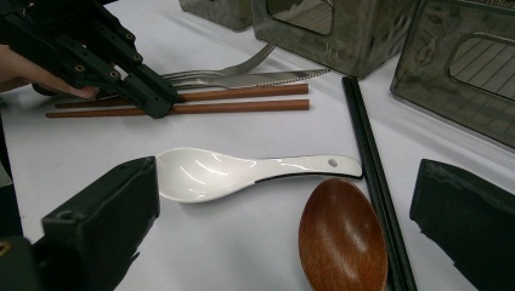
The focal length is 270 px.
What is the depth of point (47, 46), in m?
0.181
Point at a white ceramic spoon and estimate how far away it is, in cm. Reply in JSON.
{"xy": [201, 175], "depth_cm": 16.8}
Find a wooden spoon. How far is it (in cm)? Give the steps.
Location: (341, 246)
Opposite edges: (299, 234), (381, 234)
Size in the image = 381 − 299 = 82 px
Actual size ≈ 4.0 cm
Depth = focal length × actual size ÷ size in the image = 270 × 4.0 ÷ 82 = 13.2 cm
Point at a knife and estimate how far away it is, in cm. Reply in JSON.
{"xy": [267, 79], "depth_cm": 24.9}
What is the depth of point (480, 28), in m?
0.146
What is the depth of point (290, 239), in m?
0.145
